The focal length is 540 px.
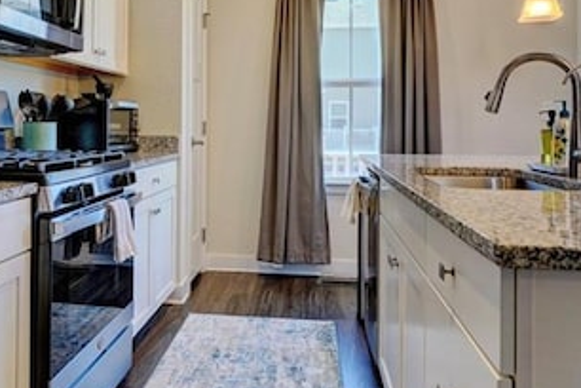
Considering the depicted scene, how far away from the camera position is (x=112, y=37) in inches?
113

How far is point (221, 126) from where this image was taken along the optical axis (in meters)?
4.01

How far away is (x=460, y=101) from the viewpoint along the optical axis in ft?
12.9

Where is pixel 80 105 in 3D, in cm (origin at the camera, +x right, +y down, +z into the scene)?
(-104, -44, 254)

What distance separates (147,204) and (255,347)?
861mm

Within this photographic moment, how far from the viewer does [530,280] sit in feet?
2.78

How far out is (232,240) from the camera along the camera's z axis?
4107mm

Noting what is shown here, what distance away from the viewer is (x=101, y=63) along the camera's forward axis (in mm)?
2730

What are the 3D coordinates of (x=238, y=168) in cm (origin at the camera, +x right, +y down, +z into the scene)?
(-41, -21, 406)

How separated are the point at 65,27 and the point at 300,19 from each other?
2100mm

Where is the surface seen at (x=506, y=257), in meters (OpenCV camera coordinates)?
(0.30, 0.08, 0.82)

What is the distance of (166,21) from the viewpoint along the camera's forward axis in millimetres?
3124

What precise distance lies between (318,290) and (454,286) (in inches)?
105

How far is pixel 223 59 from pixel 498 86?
94.4 inches

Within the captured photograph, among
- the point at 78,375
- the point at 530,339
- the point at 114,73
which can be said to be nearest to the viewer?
the point at 530,339

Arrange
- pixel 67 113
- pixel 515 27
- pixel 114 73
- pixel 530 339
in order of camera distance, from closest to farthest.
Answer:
1. pixel 530 339
2. pixel 67 113
3. pixel 114 73
4. pixel 515 27

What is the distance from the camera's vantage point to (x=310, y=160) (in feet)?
12.8

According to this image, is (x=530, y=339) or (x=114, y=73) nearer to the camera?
(x=530, y=339)

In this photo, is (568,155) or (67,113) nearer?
(568,155)

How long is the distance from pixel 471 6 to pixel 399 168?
2.20 metres

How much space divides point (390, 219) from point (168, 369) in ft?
3.89

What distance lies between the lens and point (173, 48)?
315 cm

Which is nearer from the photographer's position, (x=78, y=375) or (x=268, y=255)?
(x=78, y=375)
